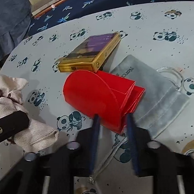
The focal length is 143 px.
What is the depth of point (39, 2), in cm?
54.7
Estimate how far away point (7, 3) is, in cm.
50.1
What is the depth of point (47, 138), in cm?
12.0
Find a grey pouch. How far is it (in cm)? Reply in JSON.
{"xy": [155, 97], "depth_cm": 14.1}
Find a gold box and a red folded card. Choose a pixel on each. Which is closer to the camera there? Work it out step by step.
Gold box: at (91, 53), depth ≈ 15.9 cm
Red folded card: at (99, 94), depth ≈ 12.4 cm
Depths: 12.4 < 15.9
Closer: red folded card
